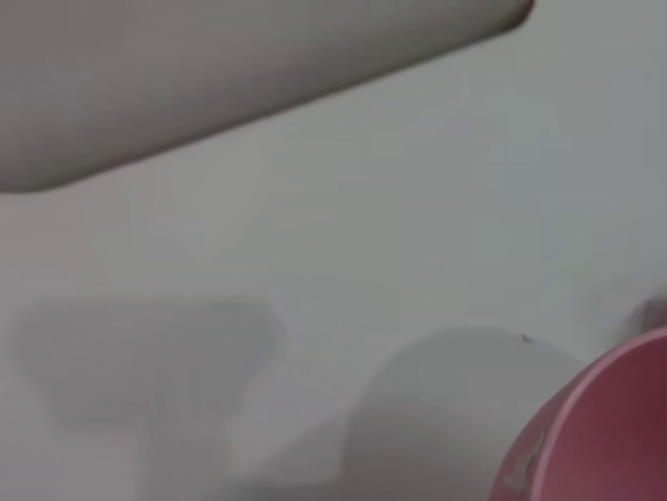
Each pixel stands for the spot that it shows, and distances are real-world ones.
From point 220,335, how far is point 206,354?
0.034 feet

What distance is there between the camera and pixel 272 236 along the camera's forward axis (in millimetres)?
308

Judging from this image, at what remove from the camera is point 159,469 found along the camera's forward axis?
0.248 m

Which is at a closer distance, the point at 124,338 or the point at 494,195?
the point at 124,338

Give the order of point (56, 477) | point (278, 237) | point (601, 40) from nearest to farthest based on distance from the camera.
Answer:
1. point (56, 477)
2. point (278, 237)
3. point (601, 40)

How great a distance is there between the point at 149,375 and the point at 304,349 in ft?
0.219

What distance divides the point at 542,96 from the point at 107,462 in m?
0.314

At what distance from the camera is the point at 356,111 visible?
0.359 metres

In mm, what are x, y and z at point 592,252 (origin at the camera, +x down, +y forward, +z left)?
(-1, 339, -141)

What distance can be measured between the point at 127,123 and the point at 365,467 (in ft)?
0.666

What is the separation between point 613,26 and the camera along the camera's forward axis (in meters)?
0.438

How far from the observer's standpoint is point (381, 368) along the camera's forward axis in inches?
11.21

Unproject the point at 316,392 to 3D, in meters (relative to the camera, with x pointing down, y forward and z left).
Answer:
(0.060, 0.274, 0.004)

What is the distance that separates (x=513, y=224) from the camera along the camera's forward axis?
0.338 meters

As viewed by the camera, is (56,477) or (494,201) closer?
(56,477)

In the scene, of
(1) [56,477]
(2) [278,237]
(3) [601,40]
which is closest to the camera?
(1) [56,477]

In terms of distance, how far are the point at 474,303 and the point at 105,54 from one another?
20.5 cm

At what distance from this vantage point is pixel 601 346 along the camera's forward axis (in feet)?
1.022

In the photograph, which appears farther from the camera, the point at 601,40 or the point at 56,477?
the point at 601,40

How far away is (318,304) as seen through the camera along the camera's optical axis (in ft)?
0.967

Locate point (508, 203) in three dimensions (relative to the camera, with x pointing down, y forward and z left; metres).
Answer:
(-0.027, 0.345, -0.098)

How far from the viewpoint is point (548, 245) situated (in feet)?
1.102

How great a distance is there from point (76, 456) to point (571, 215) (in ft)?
0.886
